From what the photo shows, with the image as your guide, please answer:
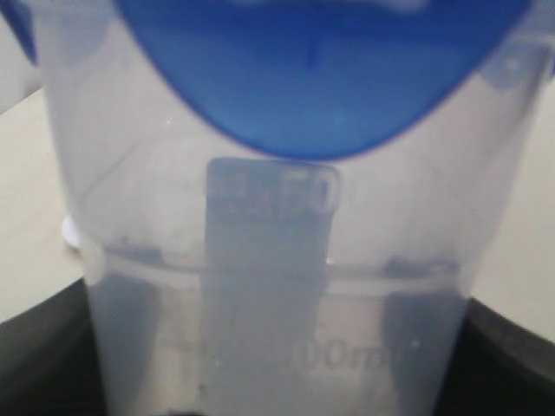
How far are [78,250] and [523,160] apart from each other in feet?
0.983

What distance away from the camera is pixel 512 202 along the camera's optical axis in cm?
26.0

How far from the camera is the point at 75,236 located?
0.919ft

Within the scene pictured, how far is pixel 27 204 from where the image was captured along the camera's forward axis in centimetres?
32.7

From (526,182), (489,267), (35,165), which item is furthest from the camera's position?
(35,165)

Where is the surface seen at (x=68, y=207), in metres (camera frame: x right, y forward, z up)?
(-0.152, 0.316, -0.014)

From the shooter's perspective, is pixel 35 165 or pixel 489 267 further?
pixel 35 165

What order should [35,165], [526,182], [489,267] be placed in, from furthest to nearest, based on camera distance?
1. [35,165]
2. [526,182]
3. [489,267]

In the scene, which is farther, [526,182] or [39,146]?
[39,146]

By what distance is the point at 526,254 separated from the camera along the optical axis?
225 millimetres

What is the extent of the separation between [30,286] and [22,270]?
18 millimetres

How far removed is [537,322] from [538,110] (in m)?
0.215

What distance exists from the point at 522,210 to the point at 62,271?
0.276 meters

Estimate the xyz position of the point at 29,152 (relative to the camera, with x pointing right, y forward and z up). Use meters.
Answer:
(-0.227, 0.398, 0.033)

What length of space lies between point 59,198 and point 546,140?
0.362m

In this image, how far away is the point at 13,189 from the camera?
0.348 meters

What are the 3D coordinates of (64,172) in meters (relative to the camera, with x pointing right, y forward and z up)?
(-0.170, 0.347, 0.013)

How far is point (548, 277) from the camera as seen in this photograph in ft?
0.693

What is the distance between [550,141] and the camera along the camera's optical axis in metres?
0.307

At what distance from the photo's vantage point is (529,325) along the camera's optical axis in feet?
0.629

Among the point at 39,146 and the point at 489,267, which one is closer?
the point at 489,267

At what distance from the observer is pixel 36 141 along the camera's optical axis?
417 mm
